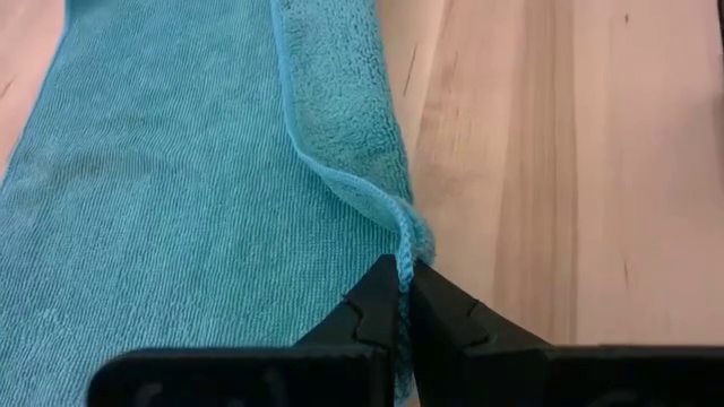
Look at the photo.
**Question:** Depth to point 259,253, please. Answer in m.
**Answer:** about 0.173 m

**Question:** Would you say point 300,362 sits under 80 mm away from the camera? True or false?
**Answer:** true

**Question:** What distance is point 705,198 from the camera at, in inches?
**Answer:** about 6.2 in

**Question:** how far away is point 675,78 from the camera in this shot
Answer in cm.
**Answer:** about 18.1 cm

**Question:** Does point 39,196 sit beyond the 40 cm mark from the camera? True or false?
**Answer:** false

